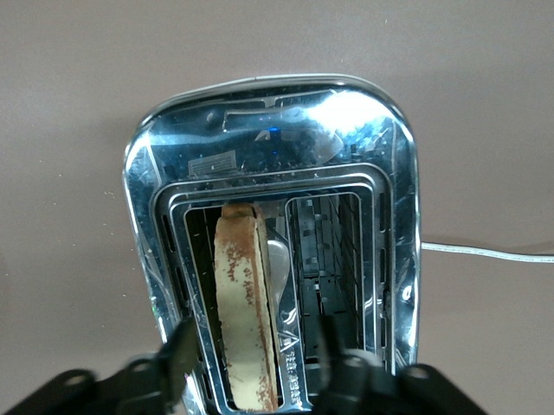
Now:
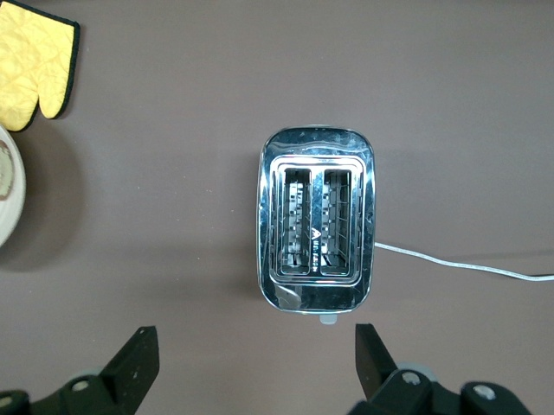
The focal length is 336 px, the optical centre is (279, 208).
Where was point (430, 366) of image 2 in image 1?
[486, 390]
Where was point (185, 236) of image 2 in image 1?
[98, 266]
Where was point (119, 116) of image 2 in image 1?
out of view
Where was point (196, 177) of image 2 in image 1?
[85, 174]
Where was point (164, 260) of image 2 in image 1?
[77, 303]
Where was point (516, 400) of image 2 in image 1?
on the gripper
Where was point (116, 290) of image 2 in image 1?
[24, 348]
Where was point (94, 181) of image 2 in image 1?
out of view
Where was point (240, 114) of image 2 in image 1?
[129, 43]
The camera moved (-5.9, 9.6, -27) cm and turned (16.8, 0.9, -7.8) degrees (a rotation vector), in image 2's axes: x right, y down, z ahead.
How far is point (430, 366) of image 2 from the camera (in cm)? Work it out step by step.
Match in image 1: (486, 390)
Lens distortion: small
With the camera's turn undone = (486, 390) rotated by (-16.8, -0.9, 7.8) degrees = (491, 580)
Parallax in y = 580 − 366 = 214 px
Pixels from centre = 580 − 208 = 372 px
Depth = (focal length × move down − pixels from centre × move ahead) / parallax = (336 × 9.6 − 372 × (-27)) / 214 = (3225.6 − (-10044)) / 214 = 13269.6 / 214 = 62.0 cm
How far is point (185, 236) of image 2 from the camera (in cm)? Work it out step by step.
Match in image 1: (98, 266)
Lens distortion: small
With the camera's turn undone = (98, 266) rotated by (-16.8, -0.9, 7.8) degrees = (60, 347)
Parallax in x = 60 − 185 = -125 px
Pixels from centre = 60 − 279 = -219 px
Depth = (focal length × move right − pixels from centre × move ahead) / parallax = (336 × (-5.9) − (-219) × (-27)) / (-125) = (-1982.4 − 5913) / (-125) = -7895.4 / (-125) = 63.2 cm
